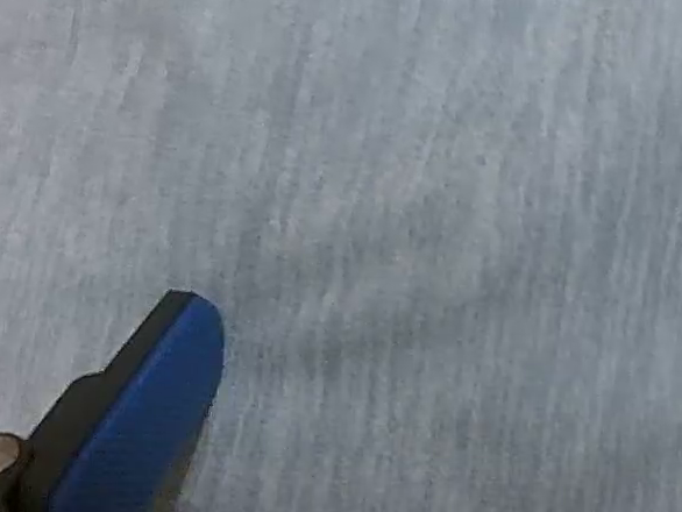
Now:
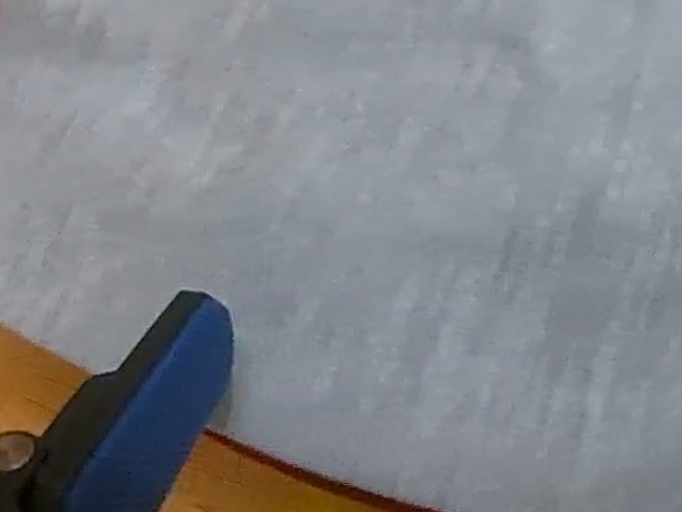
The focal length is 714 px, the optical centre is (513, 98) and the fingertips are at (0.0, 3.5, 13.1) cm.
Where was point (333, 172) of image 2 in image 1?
out of view
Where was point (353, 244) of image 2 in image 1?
[7, 292]
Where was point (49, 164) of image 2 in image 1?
out of view
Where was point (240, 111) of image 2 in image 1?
out of view
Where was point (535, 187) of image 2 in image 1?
[191, 218]
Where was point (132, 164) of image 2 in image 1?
out of view
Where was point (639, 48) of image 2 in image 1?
[310, 14]
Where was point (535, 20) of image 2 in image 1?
out of view
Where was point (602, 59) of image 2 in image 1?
[263, 37]
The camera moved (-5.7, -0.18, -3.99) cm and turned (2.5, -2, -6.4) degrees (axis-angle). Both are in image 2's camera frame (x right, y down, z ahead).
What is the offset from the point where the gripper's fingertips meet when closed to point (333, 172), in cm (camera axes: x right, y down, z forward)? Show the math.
Same point in image 1: out of view, so can't triangulate
Estimated depth ≈ 14.5 cm
Right of the camera = (x - centre x) * depth / focal length = (333 - 513) * 14.5 / 714 = -3.7 cm
Down from the camera = (y - centre y) * depth / focal length = (172 - 98) * 14.5 / 714 = 1.5 cm
From the fingertips = (right, down, depth) - fingertips = (-3.7, 1.5, 14.5) - (0.0, 3.5, 13.1) = (-3.7, -2.0, 1.4) cm
Would closing now pinch that exact spot? no
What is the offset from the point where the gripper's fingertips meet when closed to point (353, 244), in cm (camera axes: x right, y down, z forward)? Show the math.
Same point in image 1: (7, 292)
Lens distortion: too large to triangulate
Estimated depth ≈ 13.9 cm
Right of the camera = (x - centre x) * depth / focal length = (353 - 513) * 13.9 / 714 = -3.1 cm
Down from the camera = (y - centre y) * depth / focal length = (244 - 98) * 13.9 / 714 = 2.8 cm
From the fingertips = (right, down, depth) - fingertips = (-3.1, 2.8, 13.9) - (0.0, 3.5, 13.1) = (-3.1, -0.7, 0.8) cm
Would closing now pinch that exact spot? maybe
